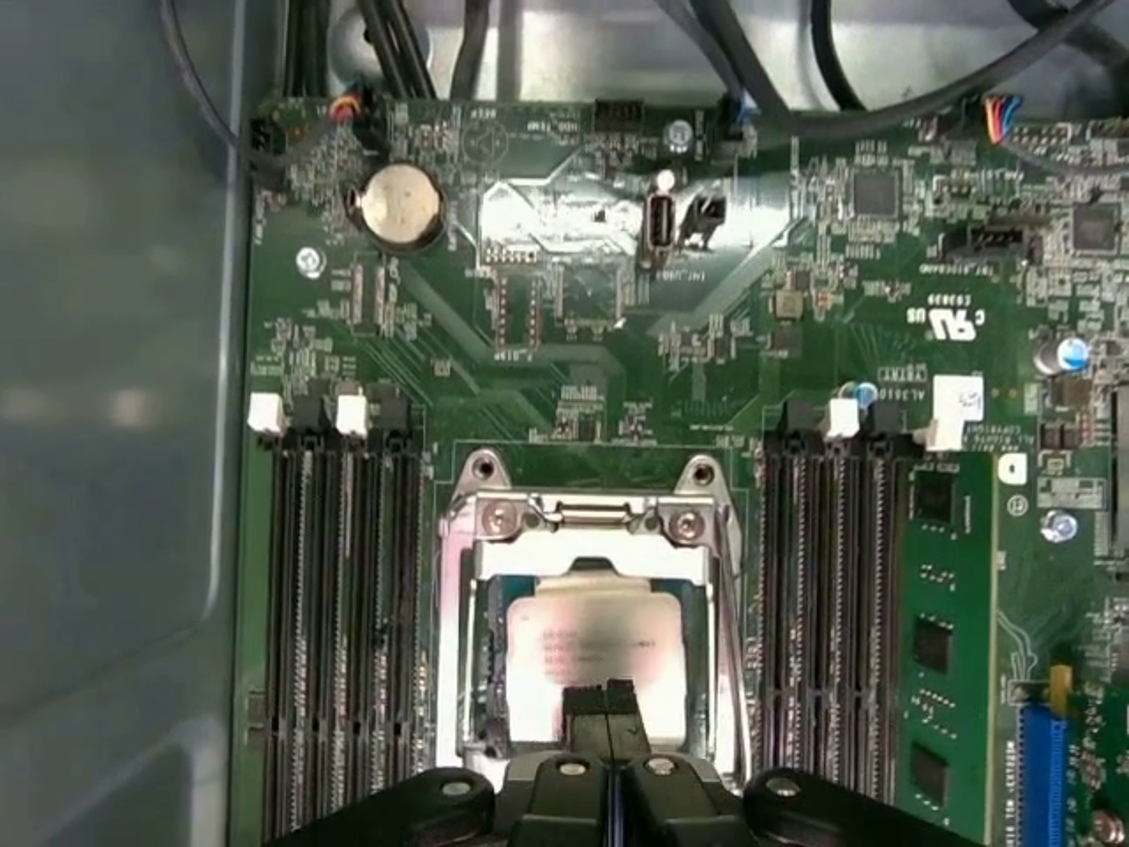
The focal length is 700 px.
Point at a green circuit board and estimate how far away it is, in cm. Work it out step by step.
Pixel: (570, 348)
Opposite edges: (244, 474), (1115, 474)
Apparent span = 1115 - 244 = 871 px
Actual span ~ 22.4 cm
Depth = focal length * actual span / apparent span = 700 * 22.4 / 871 = 18.0 cm
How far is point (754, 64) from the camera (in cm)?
14.9
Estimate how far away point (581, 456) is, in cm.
17.9
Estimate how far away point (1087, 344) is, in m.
0.180
